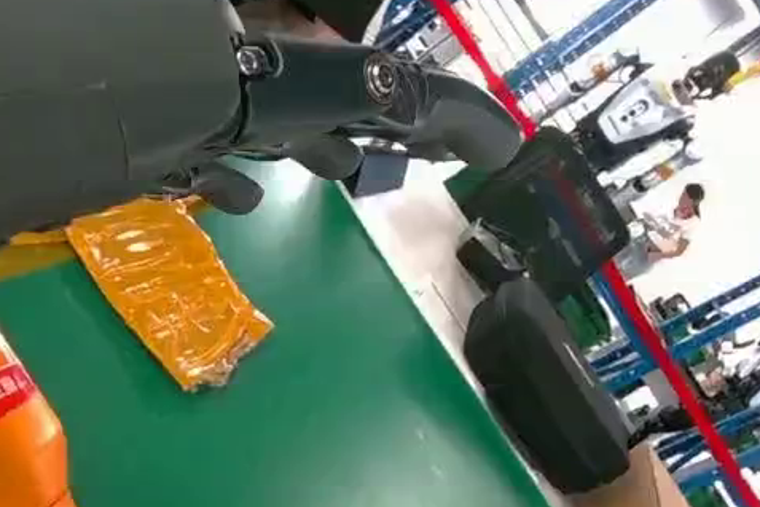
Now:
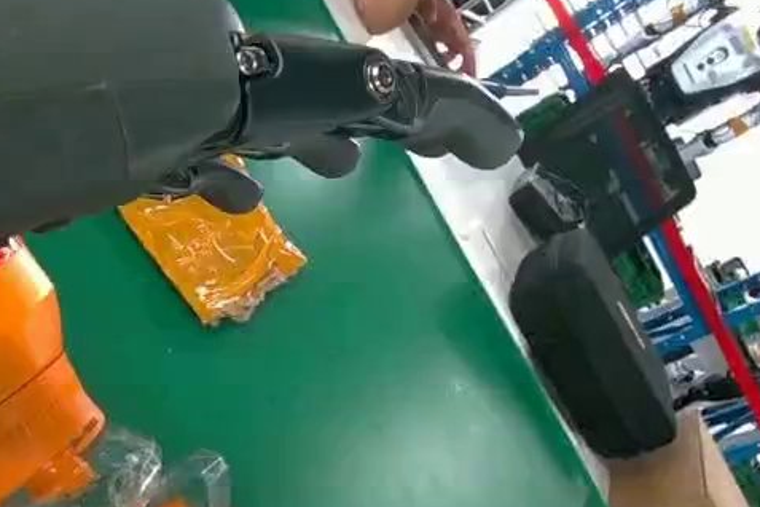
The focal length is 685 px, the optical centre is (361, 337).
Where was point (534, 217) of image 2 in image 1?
[481, 269]
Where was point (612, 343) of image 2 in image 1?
[563, 383]
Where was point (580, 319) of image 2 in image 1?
[531, 363]
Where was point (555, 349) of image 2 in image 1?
[510, 393]
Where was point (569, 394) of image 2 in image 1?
[527, 435]
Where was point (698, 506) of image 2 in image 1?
out of view
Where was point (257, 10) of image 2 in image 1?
hidden
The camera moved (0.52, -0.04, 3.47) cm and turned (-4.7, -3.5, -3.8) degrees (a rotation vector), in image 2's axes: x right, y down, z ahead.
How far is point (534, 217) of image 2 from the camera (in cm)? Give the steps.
Match in image 1: (481, 269)
Lens distortion: small
With the camera's turn undone = (481, 269) rotated by (4.7, 3.5, 3.8) degrees = (533, 220)
Parallax in y = 220 - 217 = 3 px, too small to triangulate
Depth ≈ 107.2 cm
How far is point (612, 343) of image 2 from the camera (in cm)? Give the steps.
Match in image 1: (563, 383)
Lens distortion: small
With the camera's turn undone = (563, 383) rotated by (4.7, 3.5, 3.8) degrees = (607, 342)
Parallax in x = 607 - 612 = -5 px, too small to triangulate
Depth ≈ 79.0 cm
